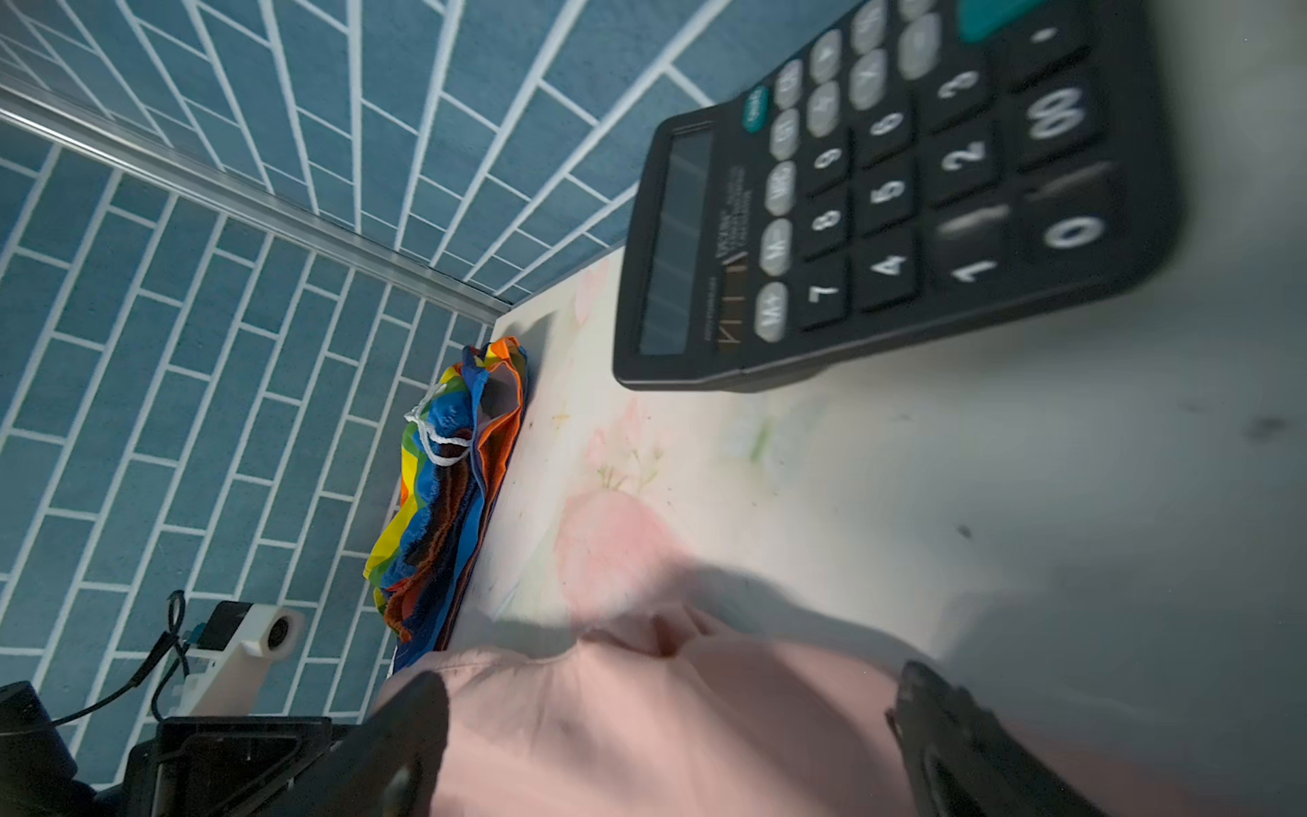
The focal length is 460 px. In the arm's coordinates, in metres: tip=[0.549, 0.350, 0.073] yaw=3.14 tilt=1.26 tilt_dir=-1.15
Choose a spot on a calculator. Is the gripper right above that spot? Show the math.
Calculator: at (932, 185)
Going straight down, the gripper lands at: (788, 694)
Offset right in the picture ≈ 0.076 m
Offset up in the picture ≈ 0.087 m
Picture right, in the arm's axes = (cos(yaw), sin(yaw)) = (cos(3.14), sin(3.14)) = (-1.000, 0.002)
Picture up, in the arm's axes = (-sin(yaw), cos(yaw)) = (-0.002, -1.000)
Move = offset right * picture right + offset up * picture up = 0.076 * (-1.000, 0.002) + 0.087 * (-0.002, -1.000) = (-0.076, -0.087) m
Target = tip + move = (0.549, 0.350) + (-0.076, -0.087) = (0.473, 0.263) m
Distance to move = sqrt((-0.076)^2 + (-0.087)^2) = 0.116 m
Lined up (within 0.02 m)? 0.116 >= 0.02, so no
